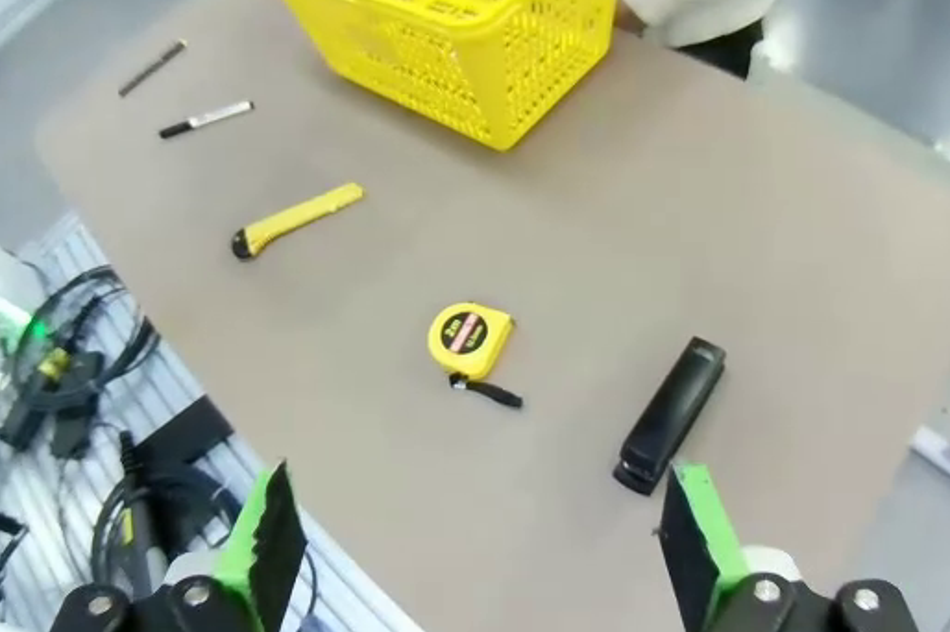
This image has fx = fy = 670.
Q: If the arm reached for the image centre instead of the stapler, which way would it be off from the stapler, right or left?
A: right
B: left
A: B
Q: For someone facing the lens head-on, which arm, right or left, could reach the stapler without crossing their body?
A: right
B: left
A: B
